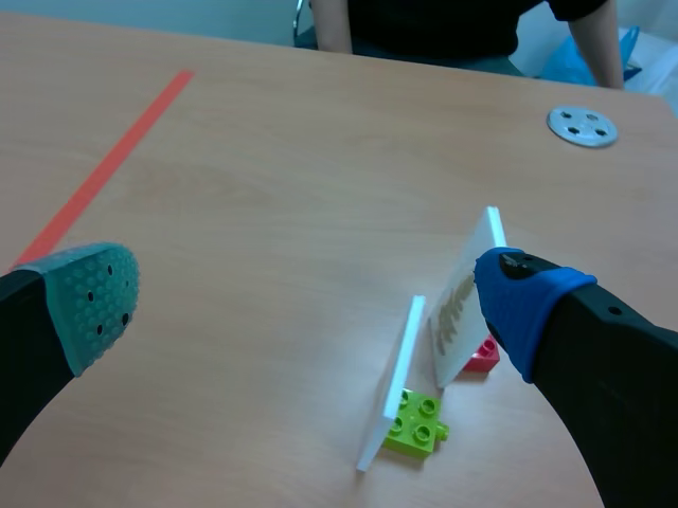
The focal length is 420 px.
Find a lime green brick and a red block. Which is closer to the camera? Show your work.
Lime green brick: pixel (415, 431), depth ≈ 24.2 cm
Red block: pixel (485, 357), depth ≈ 27.3 cm
Compare the depths: 24.2 < 27.3
Closer to the camera: lime green brick
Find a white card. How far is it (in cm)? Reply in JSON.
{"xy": [458, 322], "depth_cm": 25.2}
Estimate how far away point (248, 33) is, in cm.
99.5
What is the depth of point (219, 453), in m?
0.246
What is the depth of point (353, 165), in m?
0.414
